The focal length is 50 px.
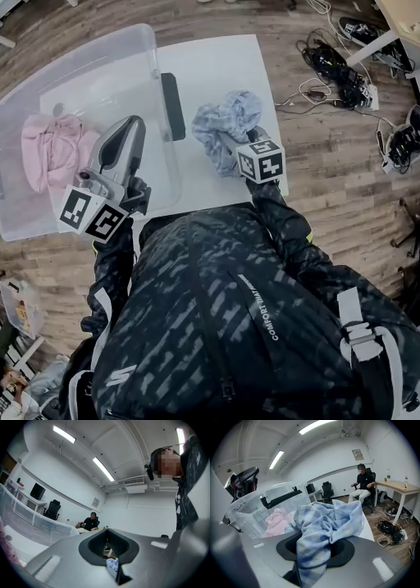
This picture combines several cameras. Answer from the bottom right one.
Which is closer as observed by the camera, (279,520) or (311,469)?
(279,520)

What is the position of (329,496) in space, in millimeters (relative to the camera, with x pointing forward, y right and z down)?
(2093, 628, -410)

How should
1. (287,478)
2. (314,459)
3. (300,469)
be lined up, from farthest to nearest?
(287,478)
(300,469)
(314,459)

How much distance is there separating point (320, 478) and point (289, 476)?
2338 mm

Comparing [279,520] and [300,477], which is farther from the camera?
[300,477]

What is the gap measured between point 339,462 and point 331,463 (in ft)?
1.304

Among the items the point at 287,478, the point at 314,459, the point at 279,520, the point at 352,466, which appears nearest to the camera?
the point at 279,520

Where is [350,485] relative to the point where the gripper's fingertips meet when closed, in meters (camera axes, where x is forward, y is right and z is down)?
(1.936, 1.732, -1.050)

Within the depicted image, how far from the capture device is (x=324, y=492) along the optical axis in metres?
2.517

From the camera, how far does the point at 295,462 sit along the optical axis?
96.40 inches

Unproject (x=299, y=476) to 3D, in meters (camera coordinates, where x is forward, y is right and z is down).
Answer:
(2.864, -0.994, -1.834)

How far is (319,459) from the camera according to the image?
1960 millimetres

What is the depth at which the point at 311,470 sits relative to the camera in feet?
7.842

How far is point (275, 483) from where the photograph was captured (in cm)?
280.6

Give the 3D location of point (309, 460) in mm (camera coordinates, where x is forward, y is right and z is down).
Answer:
(2146, -303, -2415)

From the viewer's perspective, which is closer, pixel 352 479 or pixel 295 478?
pixel 352 479

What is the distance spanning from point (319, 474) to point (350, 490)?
1830mm

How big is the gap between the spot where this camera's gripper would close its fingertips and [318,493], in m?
2.964

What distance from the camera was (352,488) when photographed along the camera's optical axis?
2.055 m

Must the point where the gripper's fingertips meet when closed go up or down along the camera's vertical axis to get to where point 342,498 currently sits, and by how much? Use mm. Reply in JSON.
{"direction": "up", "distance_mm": 417}

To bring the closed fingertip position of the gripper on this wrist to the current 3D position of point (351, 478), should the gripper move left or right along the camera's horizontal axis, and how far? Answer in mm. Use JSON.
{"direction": "right", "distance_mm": 1729}

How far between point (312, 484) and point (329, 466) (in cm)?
129.6

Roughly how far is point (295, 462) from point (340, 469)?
8.908ft

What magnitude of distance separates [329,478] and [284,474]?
341.0 centimetres

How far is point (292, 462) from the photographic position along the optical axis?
2410 mm

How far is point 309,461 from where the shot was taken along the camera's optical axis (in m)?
2.176

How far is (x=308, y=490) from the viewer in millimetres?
2549
